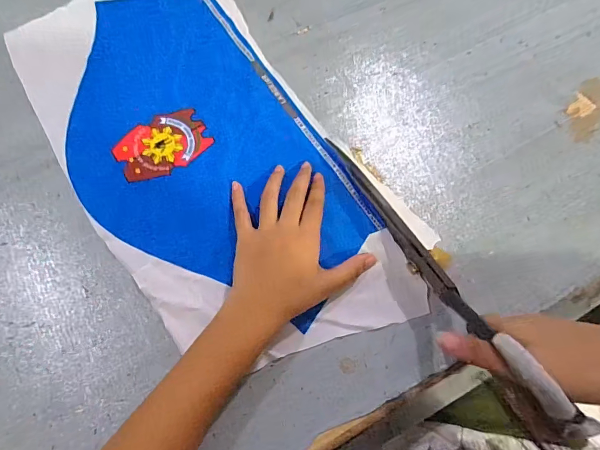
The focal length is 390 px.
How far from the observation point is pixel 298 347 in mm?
334

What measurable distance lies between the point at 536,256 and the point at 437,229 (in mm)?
90

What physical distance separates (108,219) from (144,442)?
20.1 centimetres

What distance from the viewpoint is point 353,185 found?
391 millimetres

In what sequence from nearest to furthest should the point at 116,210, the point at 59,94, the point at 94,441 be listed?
the point at 94,441, the point at 116,210, the point at 59,94

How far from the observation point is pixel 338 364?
1.099 feet

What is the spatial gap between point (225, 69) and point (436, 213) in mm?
272

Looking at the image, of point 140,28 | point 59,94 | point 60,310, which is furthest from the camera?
point 140,28

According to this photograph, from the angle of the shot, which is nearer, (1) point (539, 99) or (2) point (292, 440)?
(2) point (292, 440)

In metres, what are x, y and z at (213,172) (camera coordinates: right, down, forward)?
(-0.089, -0.053, 0.390)

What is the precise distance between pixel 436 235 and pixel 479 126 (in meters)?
0.138

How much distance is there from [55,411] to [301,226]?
258 millimetres

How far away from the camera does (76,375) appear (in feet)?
1.010

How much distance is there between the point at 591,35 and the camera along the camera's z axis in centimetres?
51.1

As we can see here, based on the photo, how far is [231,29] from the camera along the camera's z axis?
0.456 m

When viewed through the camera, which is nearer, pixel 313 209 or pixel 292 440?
pixel 292 440

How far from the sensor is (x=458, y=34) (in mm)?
489

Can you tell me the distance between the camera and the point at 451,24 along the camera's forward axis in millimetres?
494

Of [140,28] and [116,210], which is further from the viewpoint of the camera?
[140,28]

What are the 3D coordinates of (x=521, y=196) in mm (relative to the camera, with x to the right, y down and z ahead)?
(213, -27, 413)

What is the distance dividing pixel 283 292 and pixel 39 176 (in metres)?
0.272

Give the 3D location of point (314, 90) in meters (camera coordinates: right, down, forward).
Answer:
(0.013, -0.147, 0.438)

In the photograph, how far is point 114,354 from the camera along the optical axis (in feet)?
1.040
